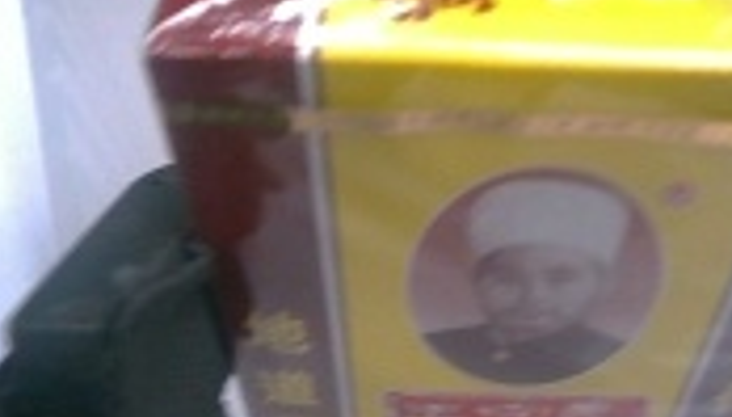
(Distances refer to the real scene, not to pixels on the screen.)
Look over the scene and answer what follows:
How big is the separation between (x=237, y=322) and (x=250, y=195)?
1.7cm

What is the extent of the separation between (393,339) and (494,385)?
12 mm

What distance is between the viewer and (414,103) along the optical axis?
0.067 metres

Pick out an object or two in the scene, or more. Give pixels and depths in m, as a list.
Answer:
- yellow-and-red spice box (540, 225): 0.075 m

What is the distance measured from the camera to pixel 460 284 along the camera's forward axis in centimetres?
8.0

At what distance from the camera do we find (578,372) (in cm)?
8.9

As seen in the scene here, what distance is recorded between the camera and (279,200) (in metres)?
0.075

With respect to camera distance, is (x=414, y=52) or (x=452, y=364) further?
(x=452, y=364)

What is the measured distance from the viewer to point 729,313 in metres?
0.081

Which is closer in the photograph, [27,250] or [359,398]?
[359,398]

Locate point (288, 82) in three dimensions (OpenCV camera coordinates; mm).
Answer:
(-5, -9, 66)

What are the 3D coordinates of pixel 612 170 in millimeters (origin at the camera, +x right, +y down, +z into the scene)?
(19, -3, 70)

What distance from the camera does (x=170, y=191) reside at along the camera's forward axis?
0.287 feet

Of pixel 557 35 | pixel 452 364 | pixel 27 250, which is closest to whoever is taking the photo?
pixel 557 35

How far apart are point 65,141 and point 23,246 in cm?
12.1

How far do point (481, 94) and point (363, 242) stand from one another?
18 millimetres

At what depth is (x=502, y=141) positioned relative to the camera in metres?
0.069

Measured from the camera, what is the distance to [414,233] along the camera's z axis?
0.252ft
